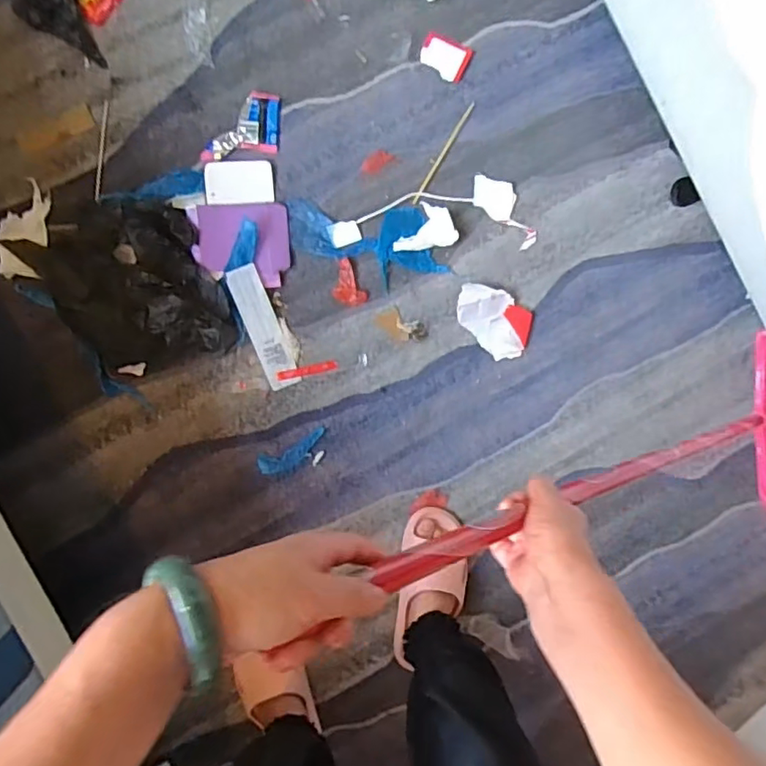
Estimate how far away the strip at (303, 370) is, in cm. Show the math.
Edge pixels: (277, 378), (338, 364)
True span ≈ 9.7 cm
Span in pixels = √((338 − 277)² + (378 − 364)²) = 63 px
Focal length ≈ 580 px
Distance from the camera = focal length × true span ÷ span in pixels = 580 × 9.7 ÷ 63 = 89.3 cm
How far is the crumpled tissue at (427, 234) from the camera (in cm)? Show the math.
Edge pixels: (395, 242), (456, 241)
True span ≈ 9.6 cm
Span in pixels = √((456 − 395)² + (242 − 241)²) = 61 px
Distance from the camera = focal length × true span ÷ span in pixels = 580 × 9.6 ÷ 61 = 91.3 cm
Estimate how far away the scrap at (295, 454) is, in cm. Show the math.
Edge pixels: (257, 465), (326, 432)
True span ≈ 11.8 cm
Span in pixels = √((326 − 257)² + (465 − 432)²) = 76 px
Distance from the camera = focal length × true span ÷ span in pixels = 580 × 11.8 ÷ 76 = 90.1 cm
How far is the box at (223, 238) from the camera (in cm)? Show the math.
Edge pixels: (196, 246), (290, 246)
True span ≈ 14.1 cm
Span in pixels = 290 − 196 = 94 px
Distance from the camera = focal length × true span ÷ span in pixels = 580 × 14.1 ÷ 94 = 87.0 cm
